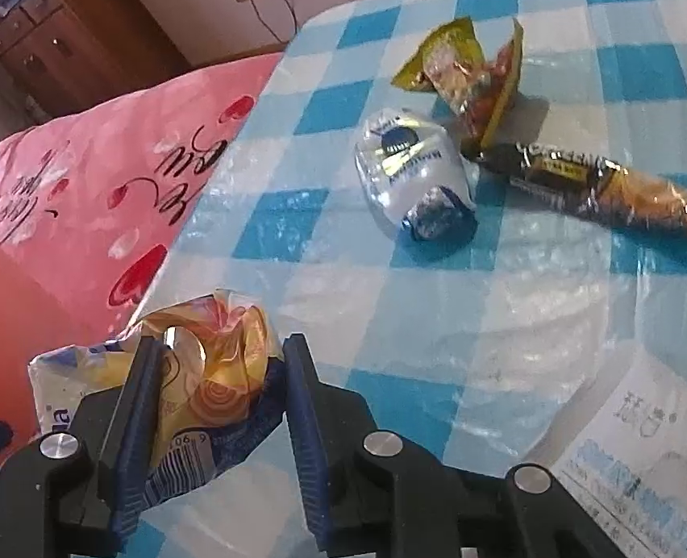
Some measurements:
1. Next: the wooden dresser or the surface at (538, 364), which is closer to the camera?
the surface at (538, 364)
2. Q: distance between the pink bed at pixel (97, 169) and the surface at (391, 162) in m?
0.68 meters
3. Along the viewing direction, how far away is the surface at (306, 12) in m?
1.61 meters
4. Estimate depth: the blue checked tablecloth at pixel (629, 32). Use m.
0.26 meters
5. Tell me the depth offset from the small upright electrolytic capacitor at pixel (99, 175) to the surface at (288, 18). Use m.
no small upright electrolytic capacitor in this image
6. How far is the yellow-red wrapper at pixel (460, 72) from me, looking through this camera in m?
0.26 meters
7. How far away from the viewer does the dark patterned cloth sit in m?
no dark patterned cloth in view
